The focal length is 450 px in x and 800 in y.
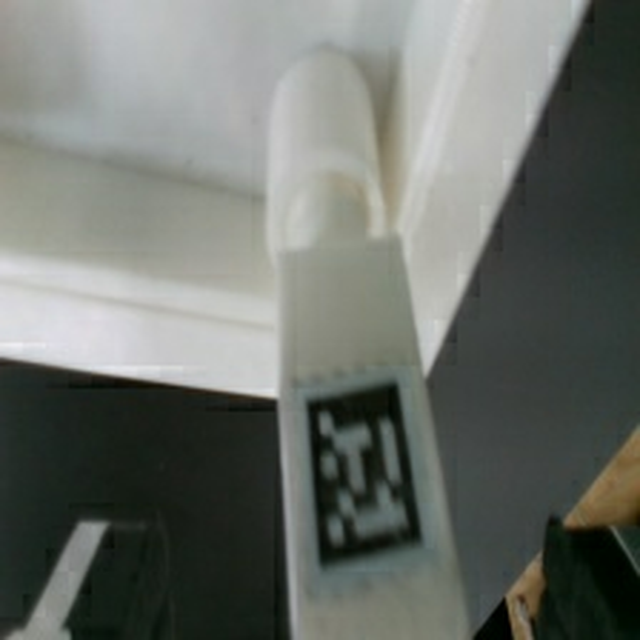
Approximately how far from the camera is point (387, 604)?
0.082m

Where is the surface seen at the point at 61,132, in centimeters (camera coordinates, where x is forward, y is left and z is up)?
(13.7, 8.0, 3.1)

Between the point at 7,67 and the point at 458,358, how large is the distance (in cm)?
17.6

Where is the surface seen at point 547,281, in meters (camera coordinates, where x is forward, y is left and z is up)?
(0.185, -0.091, 0.008)

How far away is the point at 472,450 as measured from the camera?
23.8 centimetres

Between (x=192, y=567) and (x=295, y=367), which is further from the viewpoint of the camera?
(x=192, y=567)

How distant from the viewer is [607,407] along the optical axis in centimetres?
22.9

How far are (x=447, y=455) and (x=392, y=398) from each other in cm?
15.6

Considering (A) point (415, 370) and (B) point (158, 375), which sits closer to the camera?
(A) point (415, 370)

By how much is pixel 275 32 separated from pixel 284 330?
5.5 centimetres

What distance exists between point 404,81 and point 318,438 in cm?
6.8

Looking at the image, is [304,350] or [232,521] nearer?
[304,350]

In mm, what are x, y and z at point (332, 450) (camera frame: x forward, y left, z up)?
(91, -2, -15)

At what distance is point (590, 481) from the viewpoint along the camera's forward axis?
0.261 metres

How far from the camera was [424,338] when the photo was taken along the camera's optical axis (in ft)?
0.497

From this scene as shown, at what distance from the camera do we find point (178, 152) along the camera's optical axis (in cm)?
14.3

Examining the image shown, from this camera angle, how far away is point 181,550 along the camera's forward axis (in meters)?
0.263

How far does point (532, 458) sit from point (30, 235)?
23.5cm

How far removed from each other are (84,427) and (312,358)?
154 millimetres

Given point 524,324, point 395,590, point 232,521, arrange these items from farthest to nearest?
point 232,521 > point 524,324 > point 395,590

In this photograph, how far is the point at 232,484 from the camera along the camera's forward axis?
236mm

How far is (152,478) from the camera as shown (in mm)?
228

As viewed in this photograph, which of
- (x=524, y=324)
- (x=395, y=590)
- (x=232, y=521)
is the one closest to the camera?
(x=395, y=590)
